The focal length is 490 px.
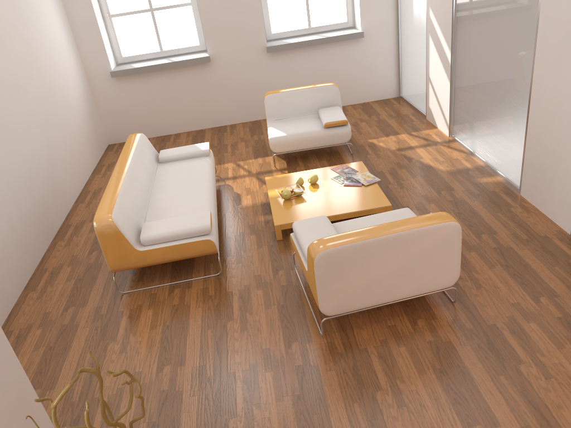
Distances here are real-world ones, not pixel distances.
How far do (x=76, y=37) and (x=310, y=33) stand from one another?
3.13 meters

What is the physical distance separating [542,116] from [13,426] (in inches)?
152

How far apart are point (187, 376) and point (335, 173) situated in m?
2.58

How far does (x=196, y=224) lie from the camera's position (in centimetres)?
372

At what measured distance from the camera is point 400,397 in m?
2.63

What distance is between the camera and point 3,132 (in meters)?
4.16

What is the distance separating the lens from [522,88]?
13.2 feet

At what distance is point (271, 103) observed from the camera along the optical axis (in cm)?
585

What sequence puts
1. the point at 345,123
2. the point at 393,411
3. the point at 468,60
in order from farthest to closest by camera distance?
the point at 345,123 > the point at 468,60 > the point at 393,411

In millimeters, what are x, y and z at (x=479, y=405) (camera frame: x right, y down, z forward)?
(986, 978, 2517)

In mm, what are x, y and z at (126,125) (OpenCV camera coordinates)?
(-2252, -1250, 6994)

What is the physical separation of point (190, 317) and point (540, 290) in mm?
2338

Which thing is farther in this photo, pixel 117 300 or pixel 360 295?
pixel 117 300

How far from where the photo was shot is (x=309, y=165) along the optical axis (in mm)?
5475

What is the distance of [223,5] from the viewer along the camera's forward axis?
6.41 meters

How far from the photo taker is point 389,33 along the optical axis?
22.4 ft

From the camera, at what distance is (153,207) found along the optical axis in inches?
166

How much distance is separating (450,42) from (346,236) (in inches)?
131

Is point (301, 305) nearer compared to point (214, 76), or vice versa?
point (301, 305)

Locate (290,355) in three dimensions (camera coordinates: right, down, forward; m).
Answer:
(0.03, 0.86, 3.00)

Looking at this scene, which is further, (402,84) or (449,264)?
(402,84)

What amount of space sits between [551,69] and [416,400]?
257 cm

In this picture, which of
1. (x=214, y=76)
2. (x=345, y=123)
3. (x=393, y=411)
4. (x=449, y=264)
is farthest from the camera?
(x=214, y=76)
